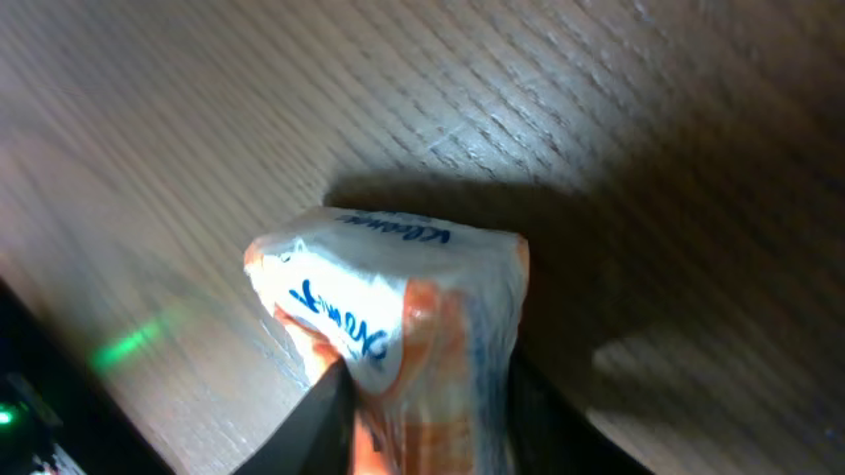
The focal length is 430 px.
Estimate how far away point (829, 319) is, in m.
0.063
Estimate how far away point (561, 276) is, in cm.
8.1
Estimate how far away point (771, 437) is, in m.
0.074
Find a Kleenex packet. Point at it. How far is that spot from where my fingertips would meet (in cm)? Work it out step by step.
Where the fingertips would meet: pixel (417, 392), depth ≈ 9.5 cm
Kleenex packet: pixel (383, 304), depth ≈ 7.0 cm
Ahead = object depth - fingertip depth = 7.0 - 9.5 = -2.5 cm
Right of the fingertips ≈ -0.5 cm
Down from the fingertips ≈ -2.4 cm
Total distance = √(ahead² + right² + down²) = √((-2.5)² + (-0.5)² + (-2.4)²) = 3.5 cm
